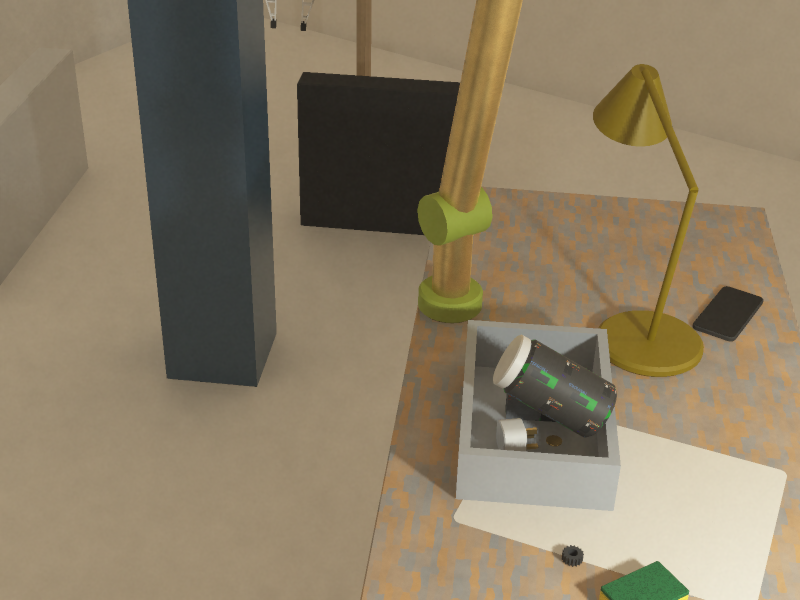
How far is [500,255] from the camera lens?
2.038m

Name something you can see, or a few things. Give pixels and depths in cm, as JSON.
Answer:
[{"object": "jar", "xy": [555, 386], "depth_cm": 151.2}, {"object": "phone", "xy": [728, 313], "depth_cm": 188.7}]

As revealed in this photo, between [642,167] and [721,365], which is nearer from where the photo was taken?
[721,365]

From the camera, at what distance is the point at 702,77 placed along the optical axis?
175.42 inches

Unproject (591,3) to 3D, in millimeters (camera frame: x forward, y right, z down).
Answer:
(4573, 733, -1134)

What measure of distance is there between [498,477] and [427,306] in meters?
0.425

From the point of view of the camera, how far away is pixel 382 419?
3.072 meters

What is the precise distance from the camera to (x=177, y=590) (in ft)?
8.419

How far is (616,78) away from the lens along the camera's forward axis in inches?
183.34

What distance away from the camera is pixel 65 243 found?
12.393 feet

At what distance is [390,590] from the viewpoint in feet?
4.567

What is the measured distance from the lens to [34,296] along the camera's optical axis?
351.7 centimetres

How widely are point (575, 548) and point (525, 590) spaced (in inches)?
3.46

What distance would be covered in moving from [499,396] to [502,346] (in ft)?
0.259

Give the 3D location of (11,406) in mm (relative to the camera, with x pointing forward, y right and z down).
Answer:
(3082, -1001, 275)

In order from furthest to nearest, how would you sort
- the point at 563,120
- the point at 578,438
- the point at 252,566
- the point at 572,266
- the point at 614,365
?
the point at 563,120
the point at 252,566
the point at 572,266
the point at 614,365
the point at 578,438

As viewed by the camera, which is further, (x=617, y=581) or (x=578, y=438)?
(x=578, y=438)

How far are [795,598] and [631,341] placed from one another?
19.96 inches
